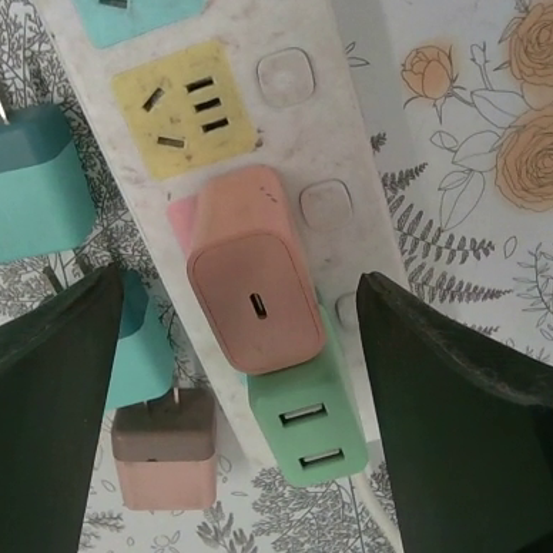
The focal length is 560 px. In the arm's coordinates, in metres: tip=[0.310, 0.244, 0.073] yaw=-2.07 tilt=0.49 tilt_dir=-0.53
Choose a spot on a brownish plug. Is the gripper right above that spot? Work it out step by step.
Brownish plug: at (164, 459)
Going straight down, the gripper lands at: (238, 280)
Gap right in the image ≈ -0.029 m
Gap up in the image ≈ -0.102 m
Image right, in the arm's axes = (cos(yaw), sin(yaw)) = (cos(-2.07), sin(-2.07)) = (-0.479, -0.878)
Image up, in the arm's axes = (-sin(yaw), cos(yaw)) = (0.878, -0.479)
Move = gap right × image right + gap up × image up = -0.029 × (-0.479, -0.878) + (-0.102) × (0.878, -0.479) = (-0.076, 0.074) m
Goal = tip + move = (0.310, 0.244) + (-0.076, 0.074) = (0.234, 0.318) m
Length of the move = √((-0.076)² + 0.074²) = 0.106 m
Lined up (within 0.02 m)? 0.106 ≥ 0.02, so no
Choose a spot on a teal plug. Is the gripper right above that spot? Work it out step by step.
Teal plug: at (7, 184)
Going straight down, the gripper lands at: (238, 280)
Gap right in the image ≈ -0.072 m
Gap up in the image ≈ 0.015 m
Image right, in the arm's axes = (cos(yaw), sin(yaw)) = (cos(-2.07), sin(-2.07)) = (-0.479, -0.878)
Image up, in the arm's axes = (-sin(yaw), cos(yaw)) = (0.878, -0.479)
Move = gap right × image right + gap up × image up = -0.072 × (-0.479, -0.878) + 0.015 × (0.878, -0.479) = (0.048, 0.056) m
Goal = tip + move = (0.310, 0.244) + (0.048, 0.056) = (0.358, 0.300) m
Length of the move = √(0.048² + 0.056²) = 0.074 m
Lined up (within 0.02 m)? 0.074 ≥ 0.02, so no
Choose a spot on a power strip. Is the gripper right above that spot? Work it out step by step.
Power strip: at (230, 19)
Going straight down, the gripper lands at: (238, 280)
Gap right in the image ≈ -0.002 m
Gap up in the image ≈ 0.065 m
Image right, in the arm's axes = (cos(yaw), sin(yaw)) = (cos(-2.07), sin(-2.07)) = (-0.479, -0.878)
Image up, in the arm's axes = (-sin(yaw), cos(yaw)) = (0.878, -0.479)
Move = gap right × image right + gap up × image up = -0.002 × (-0.479, -0.878) + 0.065 × (0.878, -0.479) = (0.058, -0.029) m
Goal = tip + move = (0.310, 0.244) + (0.058, -0.029) = (0.368, 0.215) m
Length of the move = √(0.058² + (-0.029)²) = 0.065 m
Lined up (within 0.02 m)? 0.065 ≥ 0.02, so no
